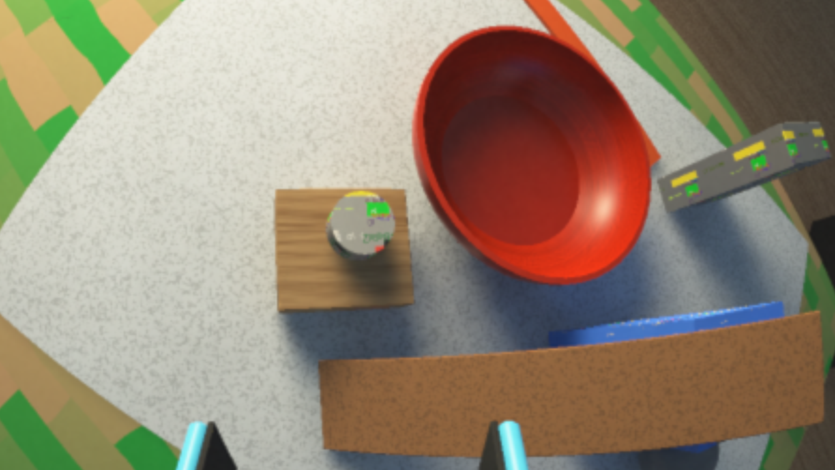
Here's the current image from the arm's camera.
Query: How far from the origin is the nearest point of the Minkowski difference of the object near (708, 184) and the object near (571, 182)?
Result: 2 inches.
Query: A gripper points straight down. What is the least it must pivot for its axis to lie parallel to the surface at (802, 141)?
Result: 90°.
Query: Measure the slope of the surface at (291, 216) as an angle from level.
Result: 0°.
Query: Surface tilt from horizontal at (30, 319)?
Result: 0°.
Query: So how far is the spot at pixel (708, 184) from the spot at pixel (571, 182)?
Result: 4 inches.
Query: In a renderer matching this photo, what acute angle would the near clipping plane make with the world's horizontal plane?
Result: 22°.
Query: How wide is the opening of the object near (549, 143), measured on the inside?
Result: 6 inches.
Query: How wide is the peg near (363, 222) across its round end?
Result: 1 inch.
